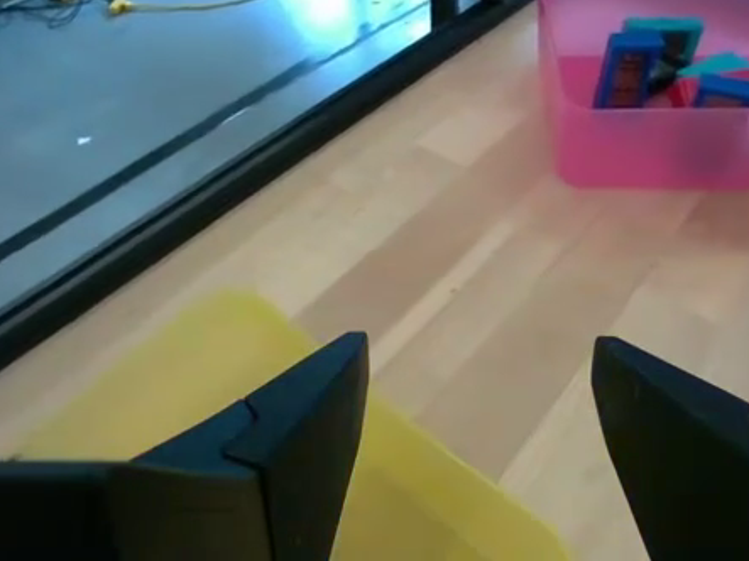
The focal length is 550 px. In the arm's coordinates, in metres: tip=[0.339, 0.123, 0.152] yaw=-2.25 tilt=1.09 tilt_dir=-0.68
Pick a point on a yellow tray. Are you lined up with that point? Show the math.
Yellow tray: pixel (428, 511)
Going straight down, the gripper lands: below the image
Gap right in the image ≈ -0.010 m
Gap up in the image ≈ 0.022 m
Image right, in the arm's axes = (cos(yaw), sin(yaw)) = (cos(-2.25), sin(-2.25)) = (-0.628, -0.778)
Image up, in the arm's axes = (-sin(yaw), cos(yaw)) = (0.778, -0.628)
Move = gap right * image right + gap up * image up = -0.010 * (-0.628, -0.778) + 0.022 * (0.778, -0.628) = (0.023, -0.006) m
Goal = tip + move = (0.339, 0.123) + (0.023, -0.006) = (0.362, 0.117) m
Length of the move = sqrt(0.023^2 + (-0.006)^2) = 0.024 m
Lined up (within 0.02 m)? 0.024 >= 0.02, so no
